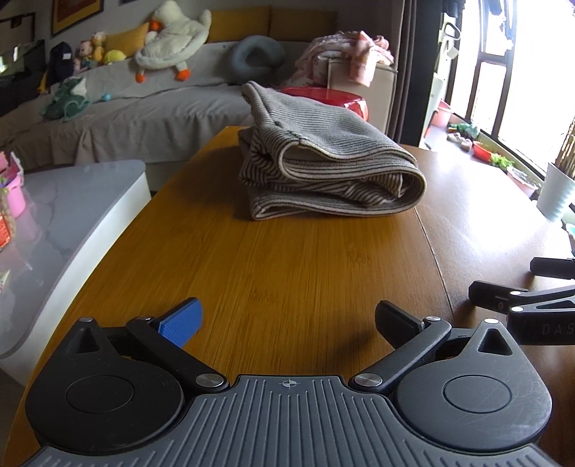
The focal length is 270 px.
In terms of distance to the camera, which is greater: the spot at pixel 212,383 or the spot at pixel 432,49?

the spot at pixel 432,49

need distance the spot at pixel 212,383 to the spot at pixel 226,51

1625 mm

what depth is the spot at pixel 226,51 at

1223 mm

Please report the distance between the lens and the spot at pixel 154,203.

244 mm

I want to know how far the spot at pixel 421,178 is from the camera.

221 mm

